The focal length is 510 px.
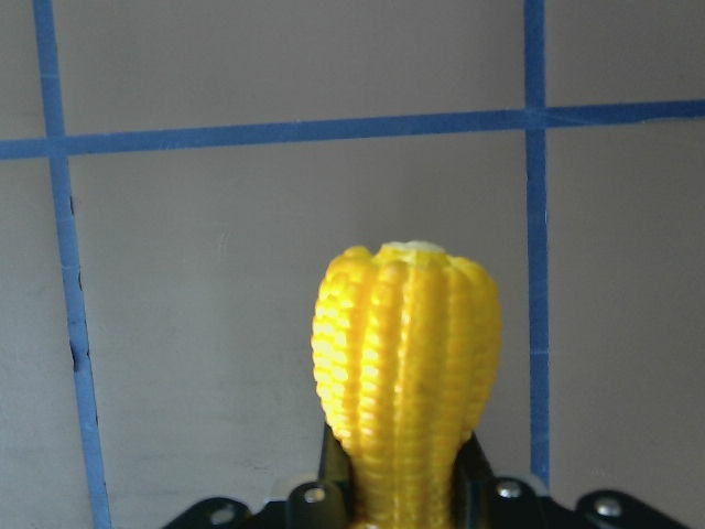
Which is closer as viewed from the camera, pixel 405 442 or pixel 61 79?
pixel 405 442

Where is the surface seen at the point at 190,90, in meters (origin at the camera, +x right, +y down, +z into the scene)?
(-0.082, -0.085, 0.251)

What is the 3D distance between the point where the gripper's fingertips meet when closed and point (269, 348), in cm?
12.1

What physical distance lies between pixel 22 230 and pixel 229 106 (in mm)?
127

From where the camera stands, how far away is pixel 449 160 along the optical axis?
9.83 inches

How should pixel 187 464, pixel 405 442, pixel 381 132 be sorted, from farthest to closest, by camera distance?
pixel 187 464, pixel 381 132, pixel 405 442

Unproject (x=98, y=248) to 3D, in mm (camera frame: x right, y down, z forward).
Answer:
(-134, -8, 263)

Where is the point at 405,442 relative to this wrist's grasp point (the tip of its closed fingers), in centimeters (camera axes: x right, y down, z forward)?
(0.0, -1.4, -3.4)

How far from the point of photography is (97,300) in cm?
26.6

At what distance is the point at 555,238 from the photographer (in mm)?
252

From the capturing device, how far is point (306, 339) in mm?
264

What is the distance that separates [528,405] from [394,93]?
0.17 metres

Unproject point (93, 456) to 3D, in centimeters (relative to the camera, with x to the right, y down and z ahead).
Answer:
(-14.5, 10.6, 27.8)

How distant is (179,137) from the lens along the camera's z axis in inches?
9.99

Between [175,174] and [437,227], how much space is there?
0.13 meters

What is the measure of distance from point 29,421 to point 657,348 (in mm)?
334

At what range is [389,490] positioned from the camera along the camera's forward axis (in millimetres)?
129

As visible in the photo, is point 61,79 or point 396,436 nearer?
point 396,436

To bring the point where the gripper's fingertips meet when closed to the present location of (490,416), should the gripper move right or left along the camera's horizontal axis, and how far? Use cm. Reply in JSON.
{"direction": "right", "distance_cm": 5.8}

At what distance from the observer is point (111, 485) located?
28.0 cm

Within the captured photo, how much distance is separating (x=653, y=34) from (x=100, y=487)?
0.37m

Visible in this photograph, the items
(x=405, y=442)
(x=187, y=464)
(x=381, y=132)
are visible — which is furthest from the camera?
(x=187, y=464)

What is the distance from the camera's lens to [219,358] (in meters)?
0.27

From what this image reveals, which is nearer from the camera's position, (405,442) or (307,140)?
(405,442)

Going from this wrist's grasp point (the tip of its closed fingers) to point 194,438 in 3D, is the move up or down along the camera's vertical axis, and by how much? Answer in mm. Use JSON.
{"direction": "down", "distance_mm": 35}

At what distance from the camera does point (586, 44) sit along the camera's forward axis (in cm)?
24.0

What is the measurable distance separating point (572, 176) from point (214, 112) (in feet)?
0.58
